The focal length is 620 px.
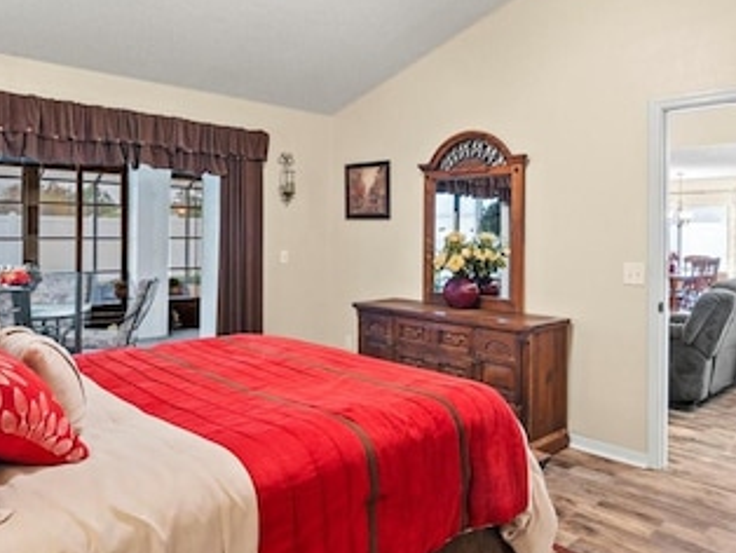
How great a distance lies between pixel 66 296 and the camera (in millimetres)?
4426

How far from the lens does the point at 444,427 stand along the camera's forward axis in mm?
1775

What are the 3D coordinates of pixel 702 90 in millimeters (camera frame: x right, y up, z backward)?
(1812, 1011, -3074)

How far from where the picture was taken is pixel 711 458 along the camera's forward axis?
138 inches

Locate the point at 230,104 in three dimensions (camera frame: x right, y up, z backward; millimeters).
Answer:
(-1023, 1352, -4825)

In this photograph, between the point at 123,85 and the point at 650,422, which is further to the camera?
the point at 123,85

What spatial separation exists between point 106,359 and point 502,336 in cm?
208

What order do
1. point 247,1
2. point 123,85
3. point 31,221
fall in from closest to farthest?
point 247,1 → point 123,85 → point 31,221

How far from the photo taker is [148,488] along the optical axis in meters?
1.36

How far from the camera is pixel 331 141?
5470 mm

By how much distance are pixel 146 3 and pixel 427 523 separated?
3.16m

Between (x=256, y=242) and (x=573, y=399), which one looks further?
(x=256, y=242)

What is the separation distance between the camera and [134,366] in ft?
8.24

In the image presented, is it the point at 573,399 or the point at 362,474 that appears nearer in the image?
the point at 362,474

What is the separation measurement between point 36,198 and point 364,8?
306 cm

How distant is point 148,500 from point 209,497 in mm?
115

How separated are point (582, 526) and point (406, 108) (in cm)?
320

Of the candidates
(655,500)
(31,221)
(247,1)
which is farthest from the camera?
(31,221)

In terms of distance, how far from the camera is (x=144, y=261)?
227 inches

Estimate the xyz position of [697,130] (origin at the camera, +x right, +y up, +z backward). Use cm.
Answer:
(352, 157, -609)

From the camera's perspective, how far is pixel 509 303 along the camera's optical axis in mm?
4045

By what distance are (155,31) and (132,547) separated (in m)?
3.34

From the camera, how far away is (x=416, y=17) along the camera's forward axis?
398 centimetres
